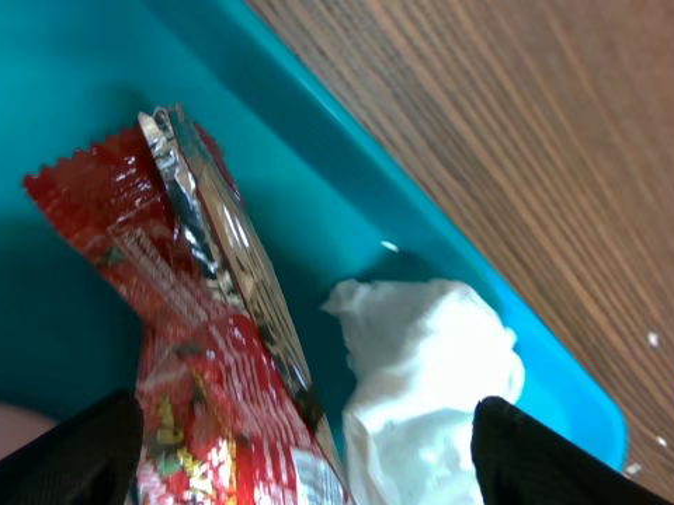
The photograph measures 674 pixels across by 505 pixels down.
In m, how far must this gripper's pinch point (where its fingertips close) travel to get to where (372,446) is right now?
0.033

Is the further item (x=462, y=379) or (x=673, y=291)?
(x=673, y=291)

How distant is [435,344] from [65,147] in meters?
0.105

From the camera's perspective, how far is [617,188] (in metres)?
0.178

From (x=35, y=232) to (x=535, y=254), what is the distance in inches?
6.38

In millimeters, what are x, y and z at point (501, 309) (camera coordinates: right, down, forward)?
(54, 19, 154)

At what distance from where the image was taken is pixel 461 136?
0.483ft

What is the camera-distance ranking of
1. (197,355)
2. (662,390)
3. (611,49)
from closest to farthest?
1. (197,355)
2. (611,49)
3. (662,390)

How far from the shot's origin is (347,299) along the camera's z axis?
13.8 cm

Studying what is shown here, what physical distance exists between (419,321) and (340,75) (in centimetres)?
7.1

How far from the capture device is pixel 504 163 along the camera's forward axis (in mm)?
156

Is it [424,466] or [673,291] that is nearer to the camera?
[424,466]

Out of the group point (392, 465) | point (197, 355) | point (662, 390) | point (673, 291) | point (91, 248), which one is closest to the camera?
point (91, 248)

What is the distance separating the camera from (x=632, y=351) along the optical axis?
211 millimetres

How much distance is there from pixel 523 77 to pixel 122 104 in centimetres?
12.0

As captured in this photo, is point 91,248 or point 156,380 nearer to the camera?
point 91,248

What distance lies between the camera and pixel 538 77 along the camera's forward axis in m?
0.151

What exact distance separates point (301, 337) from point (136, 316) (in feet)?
0.164

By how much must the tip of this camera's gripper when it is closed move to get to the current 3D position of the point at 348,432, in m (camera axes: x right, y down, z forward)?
(0.010, 0.012, 0.021)

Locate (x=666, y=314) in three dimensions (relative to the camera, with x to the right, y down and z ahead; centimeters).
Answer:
(14.7, 2.8, 21.1)

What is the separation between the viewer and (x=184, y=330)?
10.0 cm

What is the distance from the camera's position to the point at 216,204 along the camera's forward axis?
0.272 ft

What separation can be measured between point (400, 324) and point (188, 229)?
0.065m

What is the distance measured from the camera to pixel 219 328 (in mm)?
95

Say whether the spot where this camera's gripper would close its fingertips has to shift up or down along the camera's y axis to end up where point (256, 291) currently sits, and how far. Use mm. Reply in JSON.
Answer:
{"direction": "up", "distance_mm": 26}

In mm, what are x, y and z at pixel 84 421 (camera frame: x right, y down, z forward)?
(-42, 29, 74)

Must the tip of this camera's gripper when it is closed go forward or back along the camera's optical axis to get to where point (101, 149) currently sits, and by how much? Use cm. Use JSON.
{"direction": "back", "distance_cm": 2.0}
